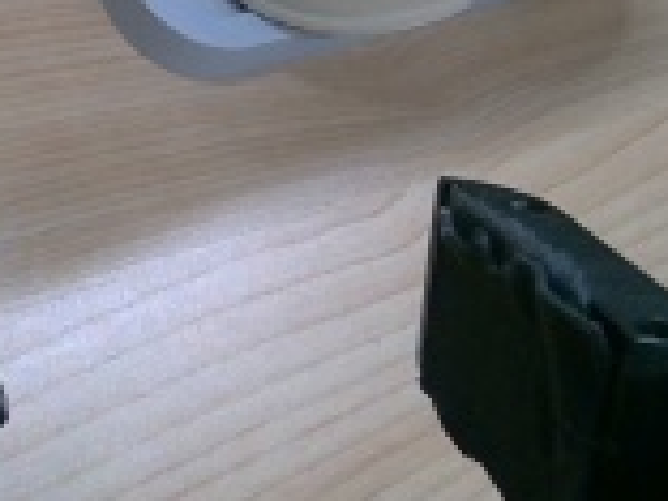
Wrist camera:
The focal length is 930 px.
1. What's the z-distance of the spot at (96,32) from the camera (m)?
Approx. 0.200 m.
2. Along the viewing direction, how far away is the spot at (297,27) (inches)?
Approx. 8.5 in.
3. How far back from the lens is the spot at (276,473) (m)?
Approx. 0.180 m.
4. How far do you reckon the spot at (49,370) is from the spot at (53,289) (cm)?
Approx. 1.6 cm.
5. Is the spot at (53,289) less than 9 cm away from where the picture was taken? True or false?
False.
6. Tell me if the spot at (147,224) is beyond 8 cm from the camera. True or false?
True.
